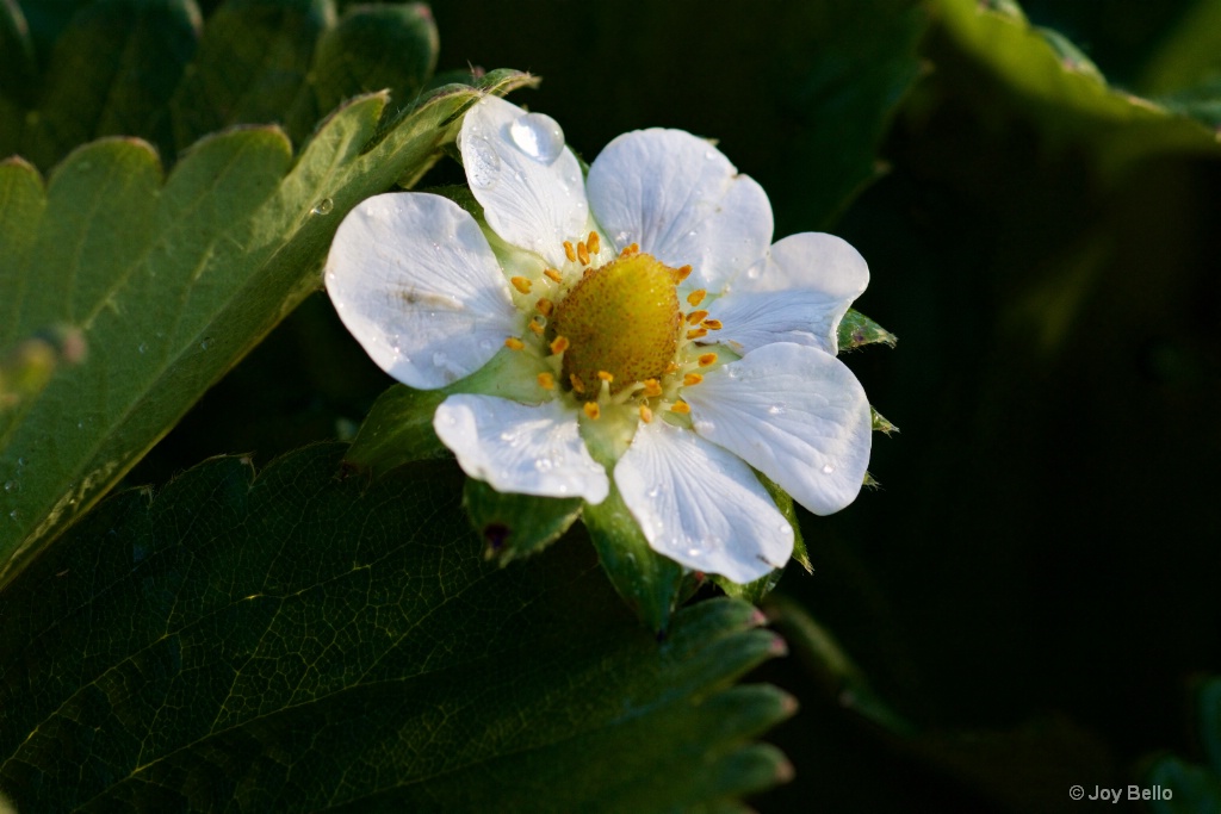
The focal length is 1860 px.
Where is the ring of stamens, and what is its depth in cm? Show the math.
Position in the image: (602, 389)
Endpoints: (509, 281), (695, 386)
Size in the image = √((695 − 509)² + (386 − 281)²) = 214 px
Real size ≈ 1.0 cm
Distance = focal length × real size ÷ size in the image = 1860 × 1.0 ÷ 214 = 8.7 cm
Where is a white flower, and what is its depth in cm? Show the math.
Position in the image: (619, 335)
Endpoints: (363, 203), (865, 463)
Size in the image = √((865 − 363)² + (463 − 203)²) = 565 px
Real size ≈ 2.7 cm
Distance = focal length × real size ÷ size in the image = 1860 × 2.7 ÷ 565 = 8.9 cm
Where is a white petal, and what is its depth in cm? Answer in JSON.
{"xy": [419, 289], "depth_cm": 8.4}
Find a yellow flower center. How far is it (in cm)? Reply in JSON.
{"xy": [619, 324], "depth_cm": 8.7}
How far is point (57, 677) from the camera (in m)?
0.084
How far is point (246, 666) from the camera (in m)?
0.083
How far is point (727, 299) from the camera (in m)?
0.094
